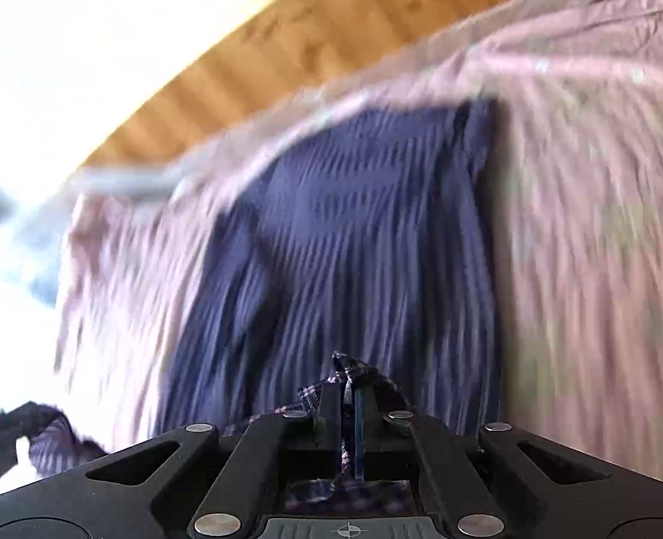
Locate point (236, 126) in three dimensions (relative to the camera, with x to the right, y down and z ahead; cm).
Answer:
(-14.8, -22.4, 66.4)

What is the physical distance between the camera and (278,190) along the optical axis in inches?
23.55

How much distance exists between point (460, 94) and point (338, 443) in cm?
54.4

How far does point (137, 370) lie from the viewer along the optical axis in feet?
1.867

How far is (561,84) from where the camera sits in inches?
17.46

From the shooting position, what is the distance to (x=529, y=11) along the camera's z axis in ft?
1.462

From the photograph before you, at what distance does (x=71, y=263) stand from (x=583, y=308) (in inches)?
34.59

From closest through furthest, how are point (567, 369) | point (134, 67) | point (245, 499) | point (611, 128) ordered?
point (245, 499)
point (567, 369)
point (611, 128)
point (134, 67)

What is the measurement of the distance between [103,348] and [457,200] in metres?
0.621

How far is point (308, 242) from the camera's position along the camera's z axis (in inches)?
19.36

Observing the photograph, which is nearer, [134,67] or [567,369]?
[567,369]

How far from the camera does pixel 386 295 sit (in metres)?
0.358

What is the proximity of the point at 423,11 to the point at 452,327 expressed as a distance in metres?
0.406

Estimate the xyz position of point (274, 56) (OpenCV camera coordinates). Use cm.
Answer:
(-8.1, -29.6, 56.7)

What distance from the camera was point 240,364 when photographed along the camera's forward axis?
417 mm

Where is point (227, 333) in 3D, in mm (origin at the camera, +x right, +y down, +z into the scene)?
(-112, 67, 467)

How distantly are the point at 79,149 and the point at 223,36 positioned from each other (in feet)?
1.310

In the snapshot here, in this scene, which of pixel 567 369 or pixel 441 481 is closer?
pixel 441 481

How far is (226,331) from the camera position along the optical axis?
46.9 cm

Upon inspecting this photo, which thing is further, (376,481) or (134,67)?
(134,67)

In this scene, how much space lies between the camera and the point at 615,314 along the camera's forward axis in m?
0.252

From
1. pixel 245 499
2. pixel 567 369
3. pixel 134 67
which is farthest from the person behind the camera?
pixel 134 67

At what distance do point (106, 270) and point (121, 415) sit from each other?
368 mm
